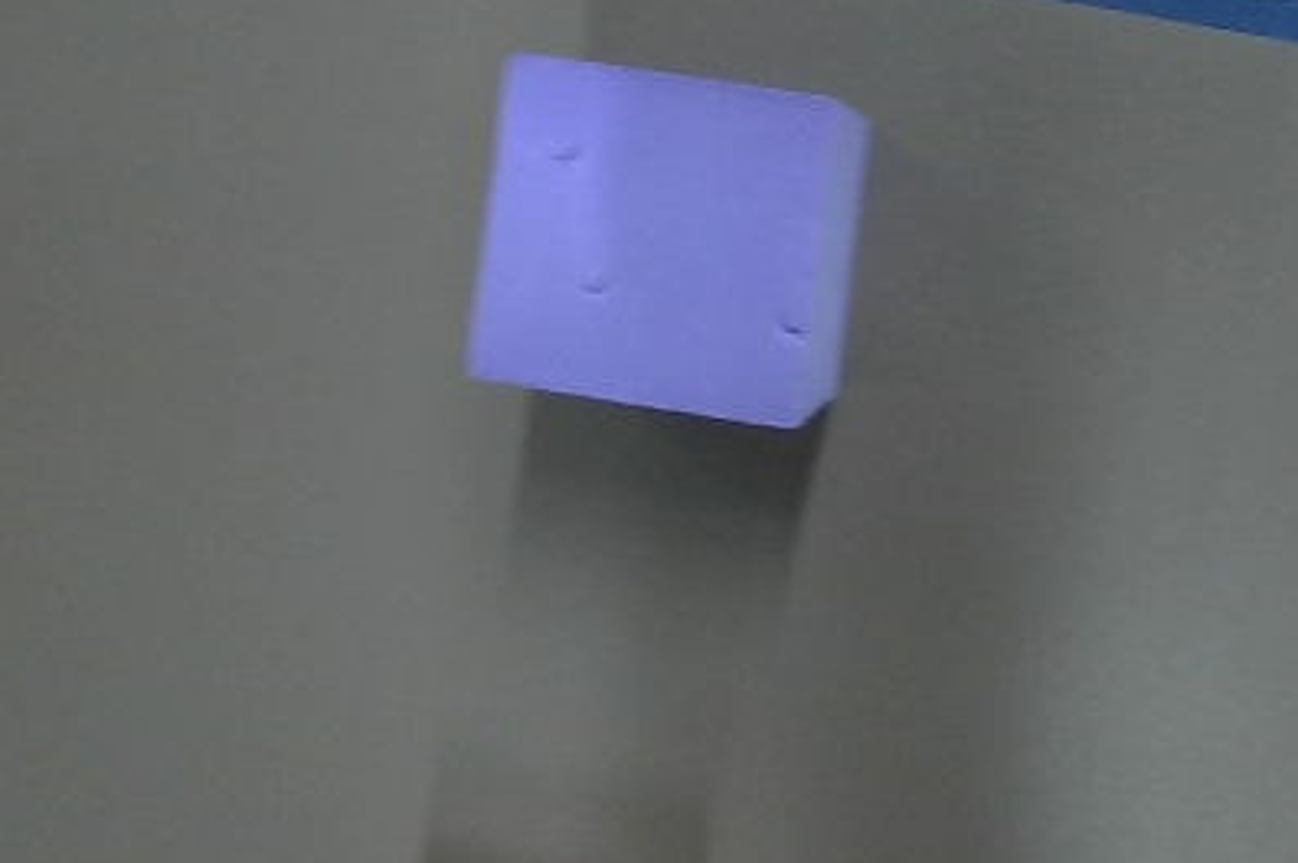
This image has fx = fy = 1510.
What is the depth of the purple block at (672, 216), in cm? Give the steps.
Real span ≈ 5.8 cm
Opposite edges: (647, 402), (691, 81)
Span in pixels = √((691 − 647)² + (402 − 81)²) = 324 px
Depth = focal length × real span / span in pixels = 1510 × 5.8 / 324 = 27.0 cm
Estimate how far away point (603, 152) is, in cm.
27.4
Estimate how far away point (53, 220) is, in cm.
34.9
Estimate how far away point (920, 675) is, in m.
0.33
